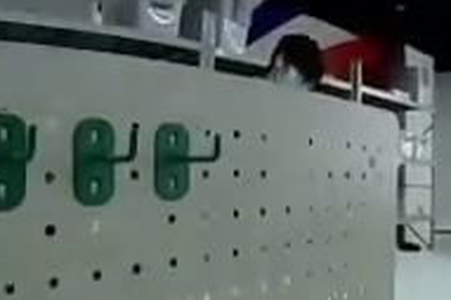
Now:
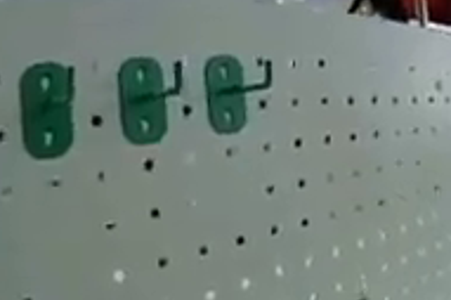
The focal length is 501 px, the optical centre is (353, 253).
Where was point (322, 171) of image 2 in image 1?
[257, 242]
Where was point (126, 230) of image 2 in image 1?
[68, 287]
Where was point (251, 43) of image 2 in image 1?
[200, 114]
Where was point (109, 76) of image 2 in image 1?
[65, 135]
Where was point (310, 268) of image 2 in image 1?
out of view
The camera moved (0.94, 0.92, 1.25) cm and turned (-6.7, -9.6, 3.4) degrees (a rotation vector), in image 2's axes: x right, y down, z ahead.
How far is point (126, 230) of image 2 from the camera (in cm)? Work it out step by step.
Match in image 1: (68, 287)
Lens distortion: too large to triangulate
Depth by eye ≈ 23.3 cm
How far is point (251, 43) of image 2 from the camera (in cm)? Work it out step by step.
Match in image 1: (200, 114)
Lens distortion: too large to triangulate
Depth by eye ≈ 27.3 cm
